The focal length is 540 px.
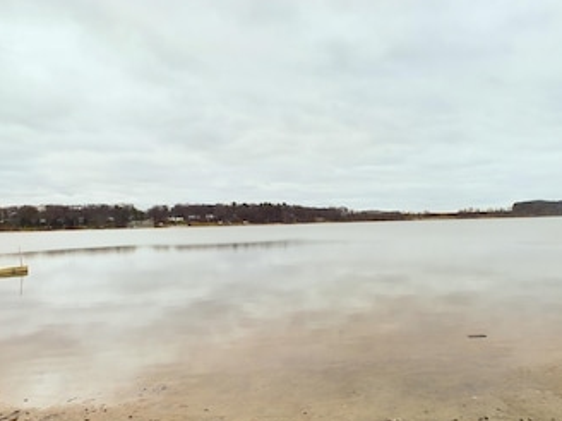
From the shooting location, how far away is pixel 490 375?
27.9ft

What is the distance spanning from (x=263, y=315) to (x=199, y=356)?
16.1 feet

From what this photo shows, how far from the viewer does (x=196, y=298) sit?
20197mm

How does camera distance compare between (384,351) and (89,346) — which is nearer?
(384,351)

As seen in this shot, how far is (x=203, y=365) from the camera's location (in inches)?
403

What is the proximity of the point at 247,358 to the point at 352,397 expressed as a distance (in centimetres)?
334

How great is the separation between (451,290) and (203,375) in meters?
12.7

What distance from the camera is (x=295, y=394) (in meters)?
8.06

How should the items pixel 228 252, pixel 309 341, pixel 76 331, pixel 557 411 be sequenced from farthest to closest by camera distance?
pixel 228 252, pixel 76 331, pixel 309 341, pixel 557 411

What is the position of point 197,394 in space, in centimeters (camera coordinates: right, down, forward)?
(-125, 285, 832)

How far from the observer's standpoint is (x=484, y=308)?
1520 cm

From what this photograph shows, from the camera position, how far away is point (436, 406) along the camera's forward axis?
279 inches

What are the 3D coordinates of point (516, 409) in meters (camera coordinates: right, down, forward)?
(3.13, 2.66, 6.73)

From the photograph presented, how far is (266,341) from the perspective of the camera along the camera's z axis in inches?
479

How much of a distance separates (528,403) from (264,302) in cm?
1218

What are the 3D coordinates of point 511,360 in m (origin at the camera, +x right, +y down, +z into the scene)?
(4.27, 2.79, 9.43)

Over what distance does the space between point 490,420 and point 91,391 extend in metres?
6.09

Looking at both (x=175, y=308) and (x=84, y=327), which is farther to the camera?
(x=175, y=308)

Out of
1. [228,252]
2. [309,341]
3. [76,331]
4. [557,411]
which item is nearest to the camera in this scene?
[557,411]

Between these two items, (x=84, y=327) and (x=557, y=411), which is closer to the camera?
(x=557, y=411)

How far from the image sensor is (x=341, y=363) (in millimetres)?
9832

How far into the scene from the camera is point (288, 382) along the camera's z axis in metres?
8.77

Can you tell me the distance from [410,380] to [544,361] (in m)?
2.79
